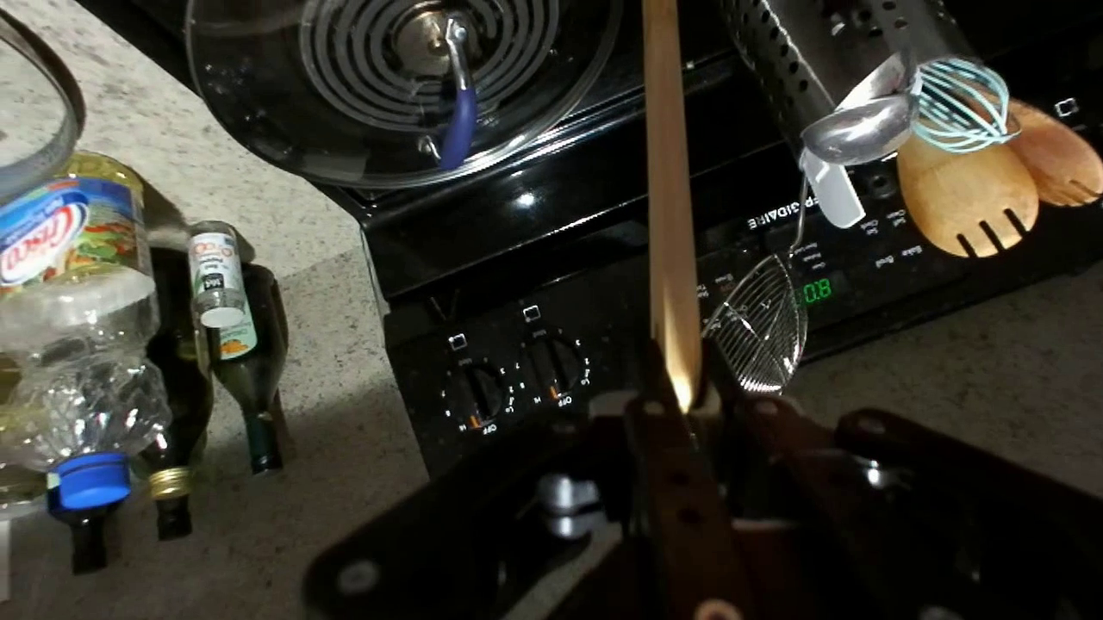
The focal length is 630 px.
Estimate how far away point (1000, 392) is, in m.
0.58
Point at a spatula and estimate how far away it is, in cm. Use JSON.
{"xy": [970, 192], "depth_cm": 36.4}
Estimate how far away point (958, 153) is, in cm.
36.9
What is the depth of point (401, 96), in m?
0.49
